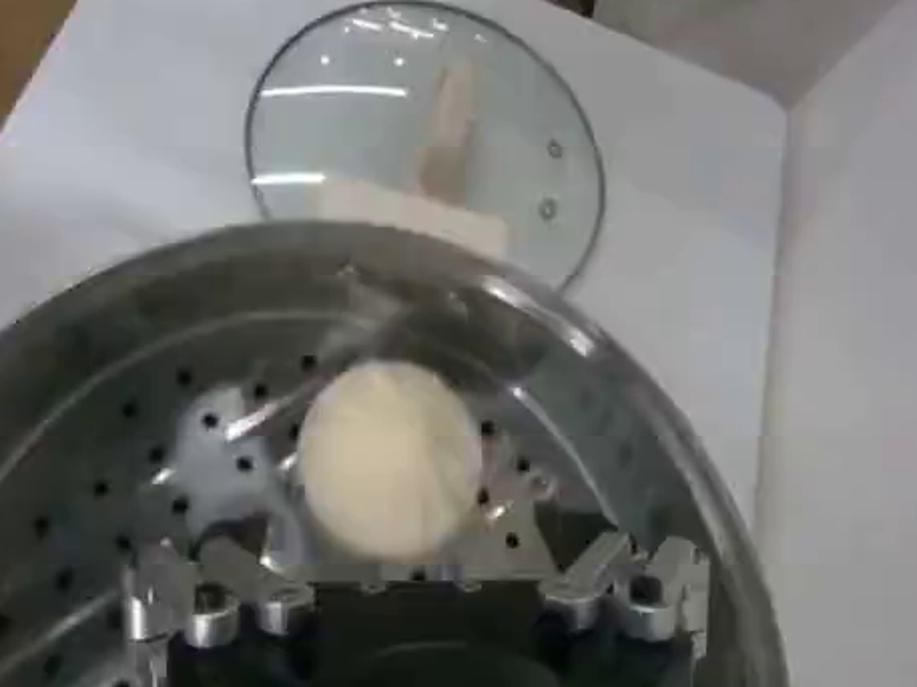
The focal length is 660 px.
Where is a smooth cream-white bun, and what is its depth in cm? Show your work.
Position in the image: (390, 446)
Opposite edges: (389, 362), (389, 559)
Apparent size = 559 - 362 = 197 px
Actual size ≈ 7.4 cm
Depth = focal length · actual size / apparent size = 660 · 7.4 / 197 = 24.8 cm
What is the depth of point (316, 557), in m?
0.264
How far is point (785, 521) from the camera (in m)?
0.445
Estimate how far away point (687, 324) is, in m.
0.502
